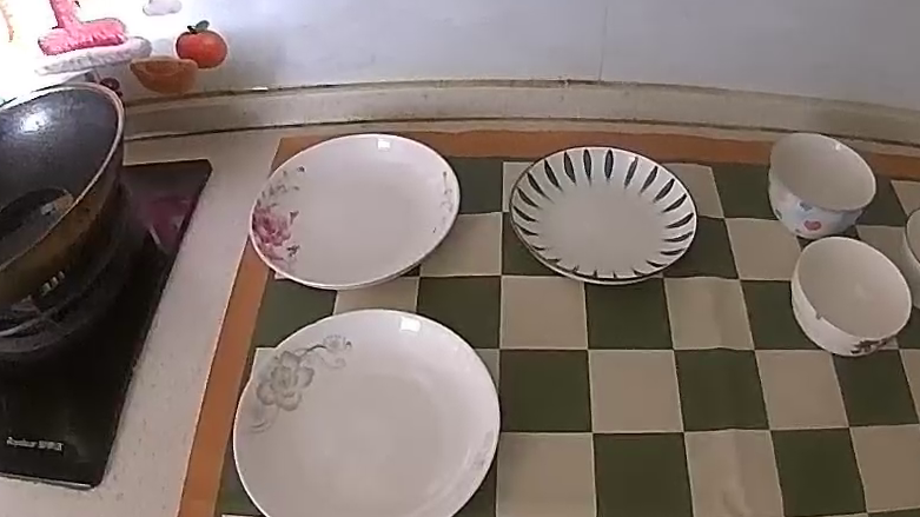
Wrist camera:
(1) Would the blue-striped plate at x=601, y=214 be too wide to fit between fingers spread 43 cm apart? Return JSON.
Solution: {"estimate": false}
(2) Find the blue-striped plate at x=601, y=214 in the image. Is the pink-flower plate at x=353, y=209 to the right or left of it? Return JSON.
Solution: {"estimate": "left"}
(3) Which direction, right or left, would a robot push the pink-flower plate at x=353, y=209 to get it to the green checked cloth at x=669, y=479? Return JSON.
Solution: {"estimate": "right"}
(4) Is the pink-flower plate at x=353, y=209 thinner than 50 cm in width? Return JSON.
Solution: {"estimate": true}
